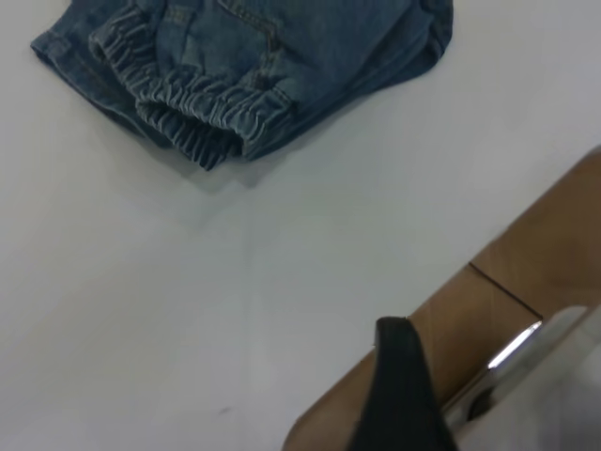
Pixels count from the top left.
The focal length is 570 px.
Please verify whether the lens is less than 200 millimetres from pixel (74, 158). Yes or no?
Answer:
no
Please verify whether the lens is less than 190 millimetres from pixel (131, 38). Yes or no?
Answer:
no
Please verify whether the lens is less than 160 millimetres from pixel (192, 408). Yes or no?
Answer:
no
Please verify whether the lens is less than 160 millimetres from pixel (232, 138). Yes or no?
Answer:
no
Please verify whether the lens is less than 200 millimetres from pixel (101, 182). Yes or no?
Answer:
no
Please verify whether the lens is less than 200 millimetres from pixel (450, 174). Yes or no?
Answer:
no
